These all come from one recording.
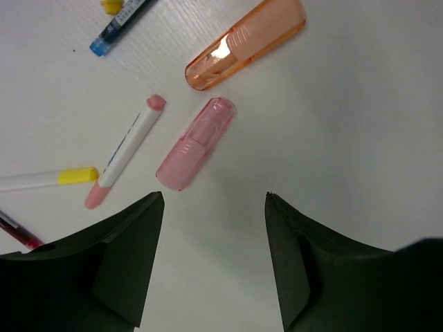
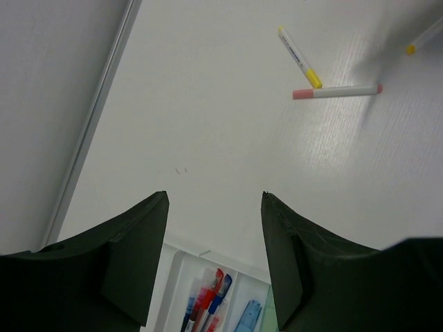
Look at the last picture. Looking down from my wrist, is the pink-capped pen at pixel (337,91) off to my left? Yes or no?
no
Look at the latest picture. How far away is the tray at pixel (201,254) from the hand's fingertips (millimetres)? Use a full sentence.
The Euclidean distance from the gripper fingertips to the tray at pixel (201,254) is 282 millimetres.
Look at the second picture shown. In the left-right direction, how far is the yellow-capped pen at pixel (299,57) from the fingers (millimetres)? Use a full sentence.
The side offset from the fingertips to the yellow-capped pen at pixel (299,57) works out to 127 millimetres right.
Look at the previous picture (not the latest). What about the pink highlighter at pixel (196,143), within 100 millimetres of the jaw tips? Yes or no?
yes
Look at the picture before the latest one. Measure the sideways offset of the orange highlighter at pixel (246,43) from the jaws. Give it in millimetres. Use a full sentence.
To be in line with the orange highlighter at pixel (246,43), the fingertips should slide 21 millimetres right.
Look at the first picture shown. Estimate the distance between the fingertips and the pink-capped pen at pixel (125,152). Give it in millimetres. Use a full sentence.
Measured from the fingertips, the pink-capped pen at pixel (125,152) is 106 millimetres away.
